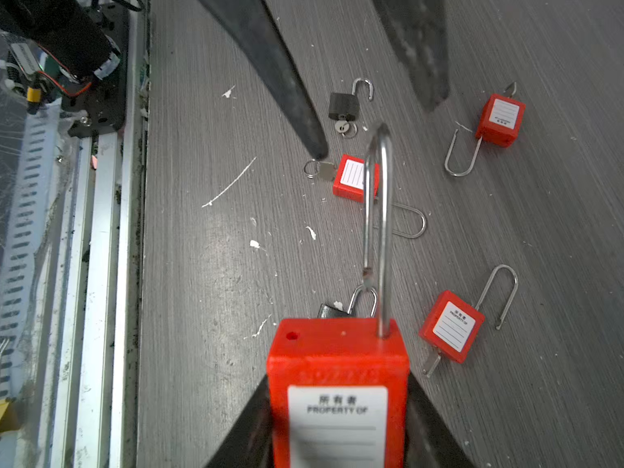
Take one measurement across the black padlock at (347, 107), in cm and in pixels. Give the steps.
Actual size ≈ 3.6 cm
Edges: (329, 106), (359, 108)
Size in the image = √((359 - 329)² + (108 - 106)²) = 30 px
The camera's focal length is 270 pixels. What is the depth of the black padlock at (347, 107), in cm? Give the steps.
Distance = focal length · actual size / size in the image = 270 · 3.6 / 30 = 32.4 cm
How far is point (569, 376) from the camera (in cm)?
24.5
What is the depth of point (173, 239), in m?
0.292
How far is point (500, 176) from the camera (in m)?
0.305
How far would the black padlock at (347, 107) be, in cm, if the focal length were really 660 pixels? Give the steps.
Distance = focal length · actual size / size in the image = 660 · 3.6 / 30 = 79.2 cm
